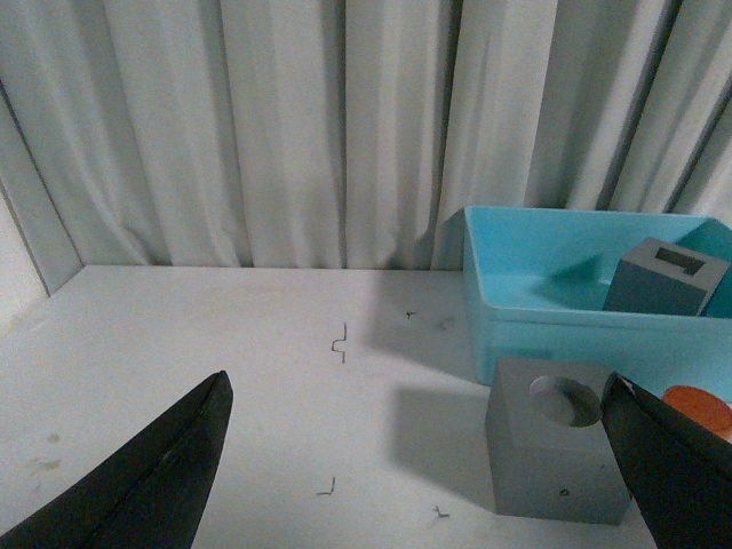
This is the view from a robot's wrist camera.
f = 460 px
> Is the recessed cube at (555, 469) still farther away than 10 cm along the line the tool tip is pointing?
Yes.
> Should the jaws be shifted right to match up with the recessed cube at (555, 469)?
Yes.
